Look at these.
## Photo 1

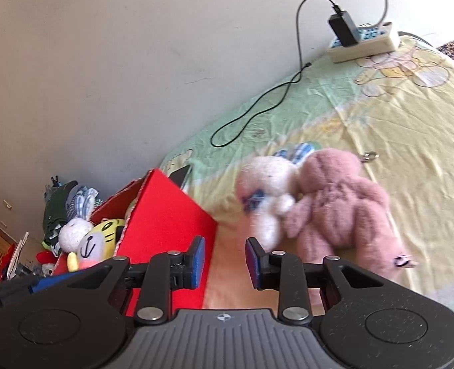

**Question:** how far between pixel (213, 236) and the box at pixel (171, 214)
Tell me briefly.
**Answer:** The distance is about 8.5 cm.

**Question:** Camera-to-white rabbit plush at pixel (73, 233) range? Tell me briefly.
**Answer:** The depth is 37.1 cm.

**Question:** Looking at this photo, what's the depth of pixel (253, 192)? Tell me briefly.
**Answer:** Looks like 26.9 cm.

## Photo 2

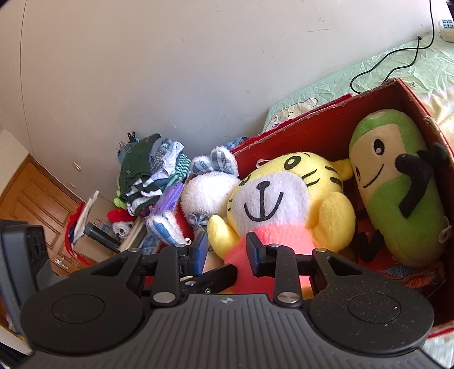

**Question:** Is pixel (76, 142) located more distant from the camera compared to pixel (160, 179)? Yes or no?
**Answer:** Yes.

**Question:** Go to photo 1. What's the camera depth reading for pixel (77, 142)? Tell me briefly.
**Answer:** 80.9 cm or so.

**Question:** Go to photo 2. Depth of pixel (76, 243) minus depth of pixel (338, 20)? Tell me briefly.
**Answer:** 53.5 cm more distance.

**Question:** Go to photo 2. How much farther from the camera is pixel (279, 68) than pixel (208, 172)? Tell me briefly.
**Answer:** My estimate is 25.0 cm.

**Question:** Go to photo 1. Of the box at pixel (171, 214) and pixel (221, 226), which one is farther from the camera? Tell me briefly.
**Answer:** My answer is pixel (221, 226).

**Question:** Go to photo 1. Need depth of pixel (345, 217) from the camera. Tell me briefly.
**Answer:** About 19.0 cm.

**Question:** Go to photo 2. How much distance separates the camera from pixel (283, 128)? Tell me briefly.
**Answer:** Maybe 20.6 cm.

